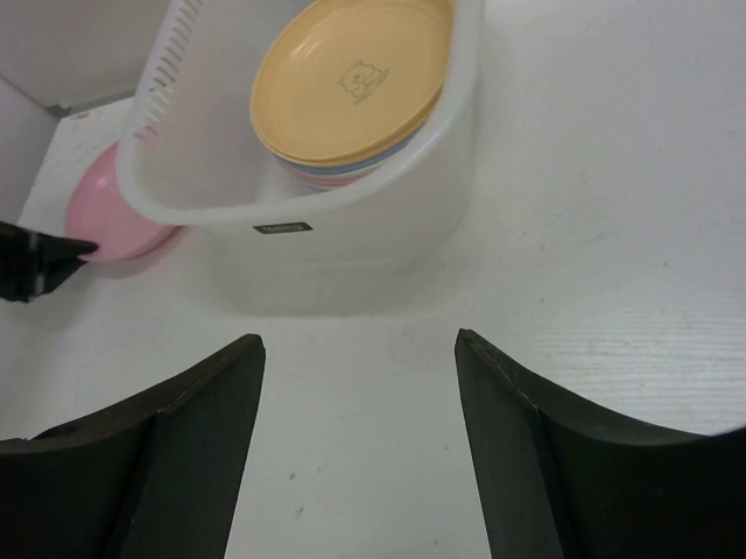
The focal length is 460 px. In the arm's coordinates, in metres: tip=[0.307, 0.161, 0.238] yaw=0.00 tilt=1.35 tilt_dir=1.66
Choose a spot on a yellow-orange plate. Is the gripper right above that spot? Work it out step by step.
Yellow-orange plate: pixel (351, 75)
Spot straight below the gripper: (483, 432)
Offset right in the image ≈ -0.075 m
Offset up in the image ≈ 0.318 m
Image right, in the arm's axes = (cos(yaw), sin(yaw)) = (cos(0.00), sin(0.00)) = (1.000, 0.000)
Image up, in the arm's axes = (-sin(yaw), cos(yaw)) = (0.000, 1.000)
Move = offset right × image right + offset up × image up = -0.075 × (1.000, 0.000) + 0.318 × (0.000, 1.000) = (-0.075, 0.318) m
New position = tip + move = (0.307, 0.161) + (-0.075, 0.318) = (0.232, 0.479) m
Distance to move = √((-0.075)² + 0.318²) = 0.327 m
Lined up (within 0.02 m)? 0.327 ≥ 0.02, so no
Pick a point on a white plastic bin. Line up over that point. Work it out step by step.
White plastic bin: pixel (192, 163)
Spot straight below the gripper: (483, 432)
Offset right in the image ≈ -0.216 m
Offset up in the image ≈ 0.232 m
Image right, in the arm's axes = (cos(yaw), sin(yaw)) = (cos(0.00), sin(0.00)) = (1.000, 0.000)
Image up, in the arm's axes = (-sin(yaw), cos(yaw)) = (0.000, 1.000)
Move = offset right × image right + offset up × image up = -0.216 × (1.000, 0.000) + 0.232 × (0.000, 1.000) = (-0.216, 0.232) m
New position = tip + move = (0.307, 0.161) + (-0.216, 0.232) = (0.091, 0.393) m
Distance to move = √((-0.216)² + 0.232²) = 0.317 m
Lined up to begin with (within 0.02 m)? 0.317 ≥ 0.02, so no
